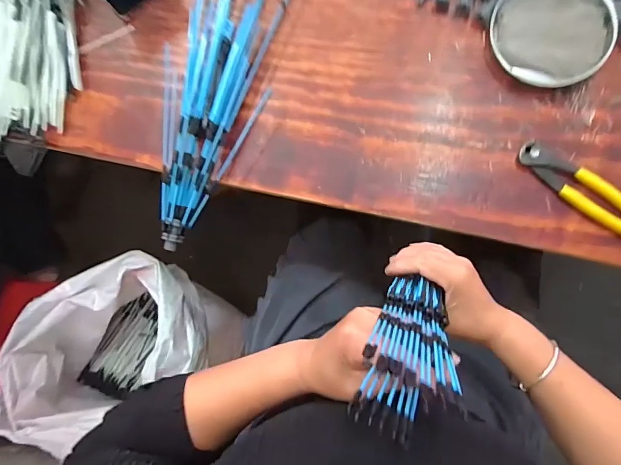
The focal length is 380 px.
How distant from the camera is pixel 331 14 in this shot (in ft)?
1.610

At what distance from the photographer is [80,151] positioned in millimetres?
517

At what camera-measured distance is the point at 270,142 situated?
482 millimetres

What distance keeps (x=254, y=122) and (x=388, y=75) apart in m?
0.175

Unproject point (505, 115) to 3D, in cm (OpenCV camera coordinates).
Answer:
(23.1, -13.7, 43.3)

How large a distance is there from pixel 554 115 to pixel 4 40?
682 millimetres

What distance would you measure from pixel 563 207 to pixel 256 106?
383mm

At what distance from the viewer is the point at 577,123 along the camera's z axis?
1.353 ft

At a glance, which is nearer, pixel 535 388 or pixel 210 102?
pixel 535 388

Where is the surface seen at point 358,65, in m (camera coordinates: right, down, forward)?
(0.061, -0.207, 0.474)

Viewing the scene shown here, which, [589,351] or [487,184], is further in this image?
[589,351]

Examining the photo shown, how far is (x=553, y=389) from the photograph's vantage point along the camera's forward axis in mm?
326

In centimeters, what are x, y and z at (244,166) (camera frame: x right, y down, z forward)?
(-8.0, -8.1, 48.2)

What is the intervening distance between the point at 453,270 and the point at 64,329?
834mm

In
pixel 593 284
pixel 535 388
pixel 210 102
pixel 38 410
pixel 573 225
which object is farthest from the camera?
pixel 593 284

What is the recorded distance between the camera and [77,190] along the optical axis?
1166mm

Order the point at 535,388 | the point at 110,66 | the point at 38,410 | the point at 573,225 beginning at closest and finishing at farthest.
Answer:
the point at 535,388 → the point at 573,225 → the point at 110,66 → the point at 38,410

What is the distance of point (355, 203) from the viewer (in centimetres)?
44.9

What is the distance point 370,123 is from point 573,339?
98.5 cm

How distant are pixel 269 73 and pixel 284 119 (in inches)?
2.58

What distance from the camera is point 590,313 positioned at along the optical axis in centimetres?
99.6

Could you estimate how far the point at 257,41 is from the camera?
0.508m

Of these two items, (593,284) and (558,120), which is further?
(593,284)
